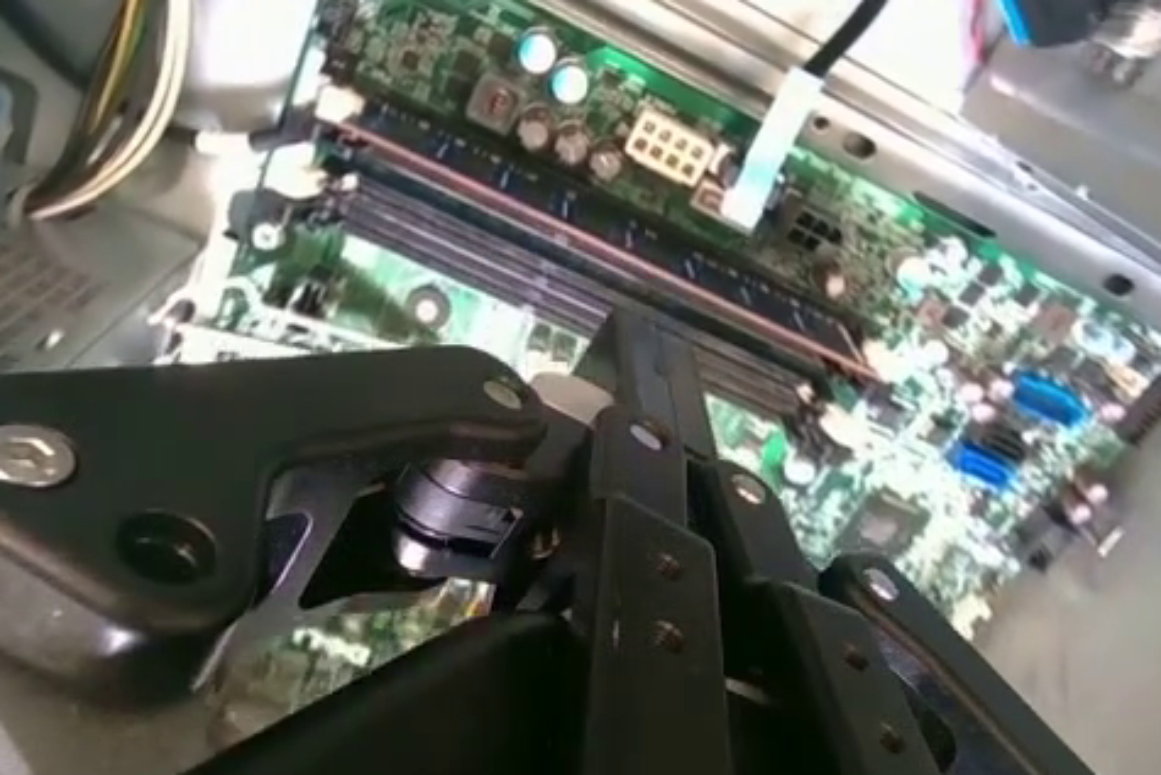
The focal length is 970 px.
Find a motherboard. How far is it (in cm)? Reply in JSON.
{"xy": [504, 179], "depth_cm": 21.6}
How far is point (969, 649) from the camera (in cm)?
11.2
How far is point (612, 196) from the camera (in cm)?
23.5
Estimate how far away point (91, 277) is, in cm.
21.7
